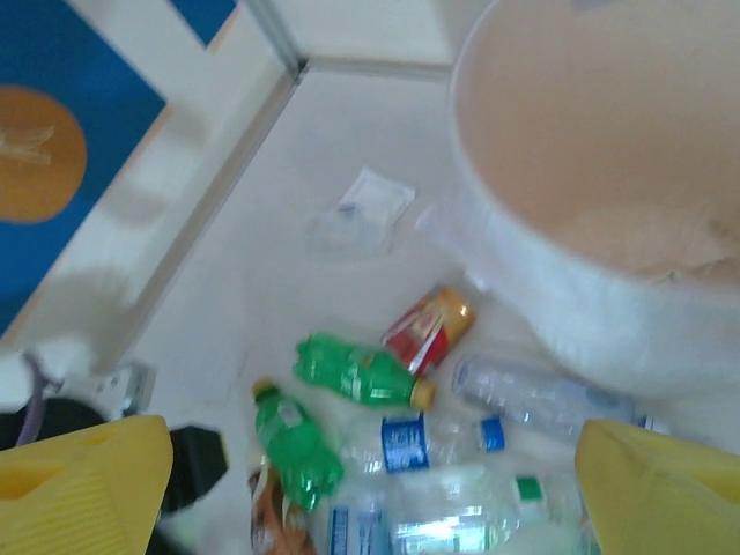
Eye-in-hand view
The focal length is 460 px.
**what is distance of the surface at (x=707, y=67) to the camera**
Approx. 11.7in

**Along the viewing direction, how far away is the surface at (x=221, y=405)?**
Approx. 22.8in

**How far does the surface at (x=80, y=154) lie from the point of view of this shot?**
Approx. 23.8in

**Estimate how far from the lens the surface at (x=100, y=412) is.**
Approx. 11.3in

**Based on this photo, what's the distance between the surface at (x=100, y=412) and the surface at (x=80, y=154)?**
Approx. 18.0in

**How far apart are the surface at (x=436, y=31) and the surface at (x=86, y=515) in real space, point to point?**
Approx. 28.3in

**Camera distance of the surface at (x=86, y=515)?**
Approx. 2.7in

